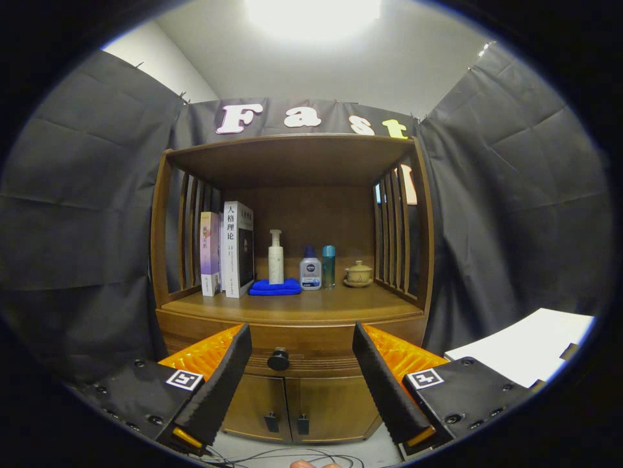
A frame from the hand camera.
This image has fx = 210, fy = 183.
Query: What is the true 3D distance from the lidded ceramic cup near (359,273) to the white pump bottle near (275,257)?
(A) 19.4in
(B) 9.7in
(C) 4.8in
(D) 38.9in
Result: (B)
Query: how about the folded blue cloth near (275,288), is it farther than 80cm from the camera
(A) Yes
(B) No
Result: (B)
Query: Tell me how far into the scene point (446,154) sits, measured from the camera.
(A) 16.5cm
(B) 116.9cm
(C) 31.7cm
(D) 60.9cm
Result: (B)
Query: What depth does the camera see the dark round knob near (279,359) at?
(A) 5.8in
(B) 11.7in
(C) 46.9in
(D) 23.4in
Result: (B)
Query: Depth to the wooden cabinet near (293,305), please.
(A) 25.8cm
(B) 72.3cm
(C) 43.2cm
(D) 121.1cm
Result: (C)
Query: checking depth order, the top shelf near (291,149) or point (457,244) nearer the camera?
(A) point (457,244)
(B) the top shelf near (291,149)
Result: (B)
